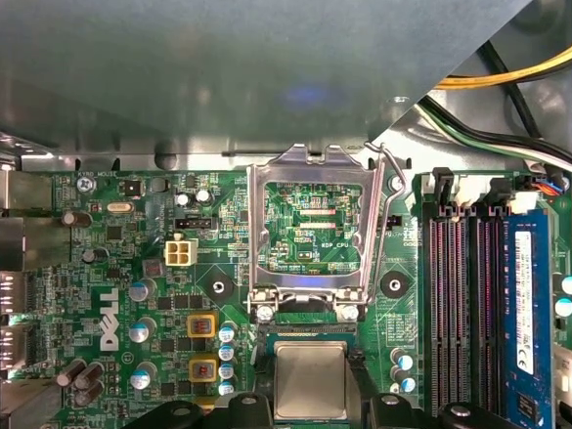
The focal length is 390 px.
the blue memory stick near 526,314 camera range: 14.5 centimeters
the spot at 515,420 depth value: 15.1 centimeters
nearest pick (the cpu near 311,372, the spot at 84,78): the spot at 84,78
